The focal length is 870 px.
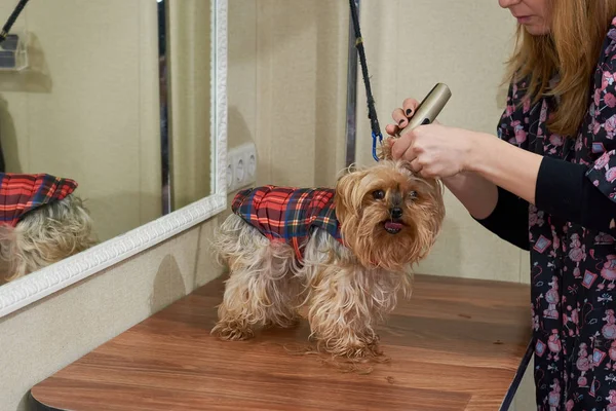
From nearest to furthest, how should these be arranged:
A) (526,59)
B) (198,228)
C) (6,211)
(6,211), (526,59), (198,228)

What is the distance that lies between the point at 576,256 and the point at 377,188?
13.2 inches

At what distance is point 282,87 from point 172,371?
0.91m

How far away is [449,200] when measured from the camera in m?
2.05

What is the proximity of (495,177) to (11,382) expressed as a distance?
0.79m

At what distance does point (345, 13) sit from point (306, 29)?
0.35 ft

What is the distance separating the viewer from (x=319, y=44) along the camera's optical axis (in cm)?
208

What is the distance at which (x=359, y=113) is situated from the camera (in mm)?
2029

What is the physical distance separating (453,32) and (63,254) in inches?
40.7

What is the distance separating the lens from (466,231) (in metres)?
2.05

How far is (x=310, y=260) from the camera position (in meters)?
1.52

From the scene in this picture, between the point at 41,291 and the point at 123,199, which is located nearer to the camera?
the point at 41,291

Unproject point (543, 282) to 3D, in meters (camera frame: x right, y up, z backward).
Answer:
(0.40, -0.13, -1.47)

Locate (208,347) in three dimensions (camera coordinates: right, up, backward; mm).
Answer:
(-175, -251, -1541)

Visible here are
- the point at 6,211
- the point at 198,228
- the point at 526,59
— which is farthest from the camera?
the point at 198,228

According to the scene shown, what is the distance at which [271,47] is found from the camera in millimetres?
2109

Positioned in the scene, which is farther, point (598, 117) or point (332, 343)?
point (332, 343)

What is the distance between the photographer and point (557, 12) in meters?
1.30

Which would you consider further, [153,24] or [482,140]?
[153,24]

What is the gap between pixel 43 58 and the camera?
1299 mm

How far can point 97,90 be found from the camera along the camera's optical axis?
145cm

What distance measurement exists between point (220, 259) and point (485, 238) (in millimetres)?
624

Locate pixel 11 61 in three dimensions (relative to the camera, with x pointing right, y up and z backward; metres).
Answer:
(-0.42, 0.20, -1.23)
